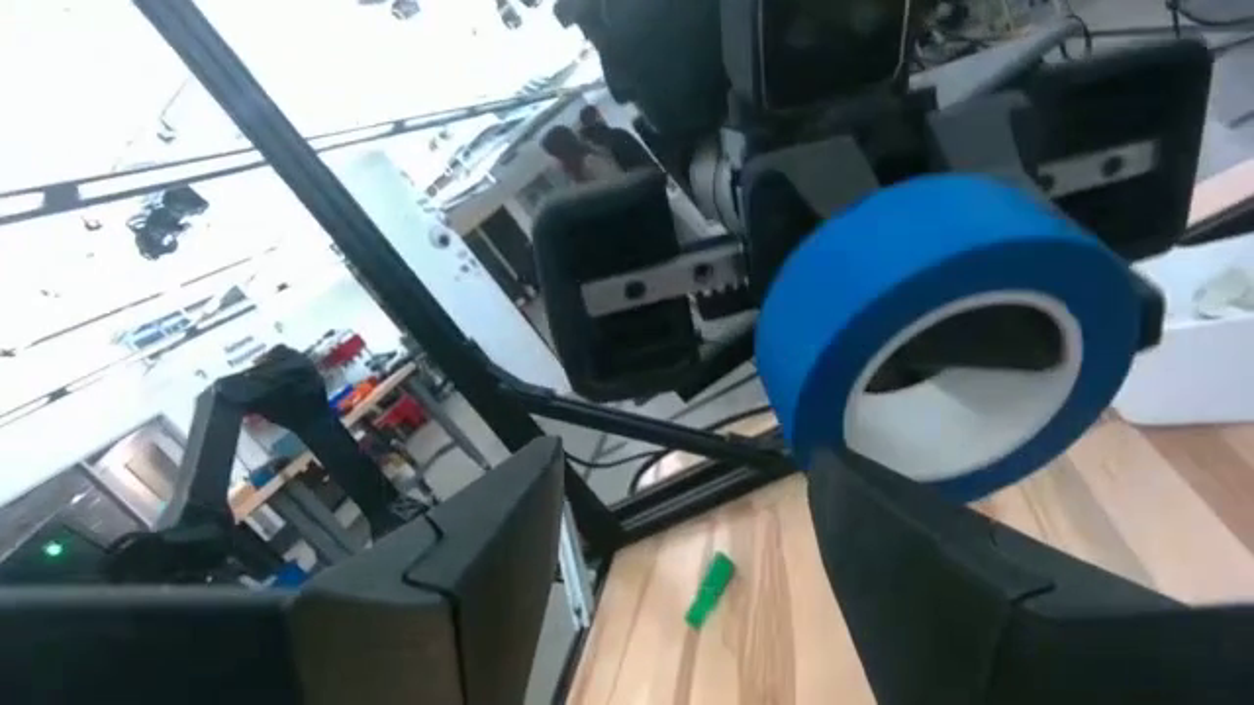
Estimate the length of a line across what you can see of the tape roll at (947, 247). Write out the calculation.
Actual size ≈ 6.4 cm
Edge pixels: (768, 293), (1125, 372)
Size in pixels = sqrt((1125 - 768)^2 + (372 - 293)^2) = 366 px
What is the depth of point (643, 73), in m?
0.233
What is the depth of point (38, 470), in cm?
367.5
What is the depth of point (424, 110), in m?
4.306
